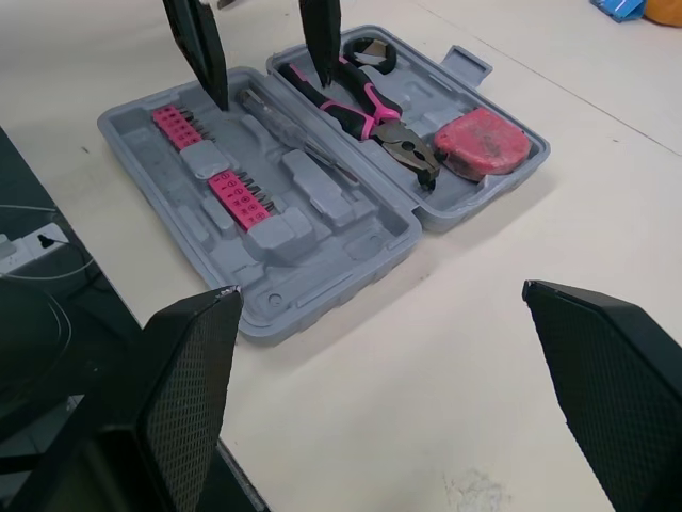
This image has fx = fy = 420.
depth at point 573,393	8 centimeters
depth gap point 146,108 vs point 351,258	5 centimeters
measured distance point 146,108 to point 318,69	13 centimeters
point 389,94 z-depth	33 centimeters
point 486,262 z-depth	26 centimeters
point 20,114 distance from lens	30 centimeters
